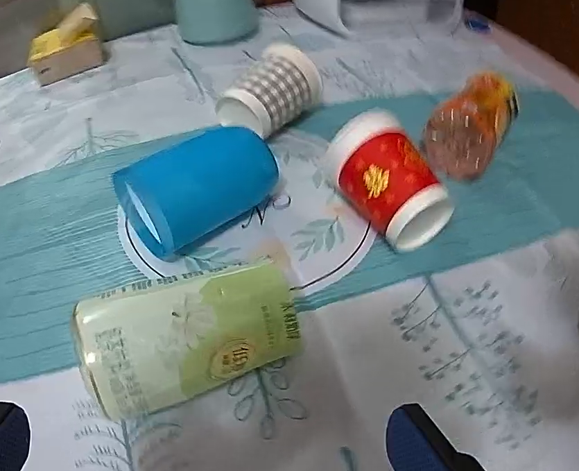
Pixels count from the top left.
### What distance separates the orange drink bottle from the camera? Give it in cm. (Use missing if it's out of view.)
31.6 cm

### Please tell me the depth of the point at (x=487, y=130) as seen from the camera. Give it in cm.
31.5 cm

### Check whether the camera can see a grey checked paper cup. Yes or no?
Yes

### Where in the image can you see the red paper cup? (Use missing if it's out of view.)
(x=391, y=186)

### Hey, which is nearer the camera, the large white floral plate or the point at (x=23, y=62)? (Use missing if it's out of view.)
missing

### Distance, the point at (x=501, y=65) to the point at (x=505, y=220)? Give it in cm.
36.4 cm

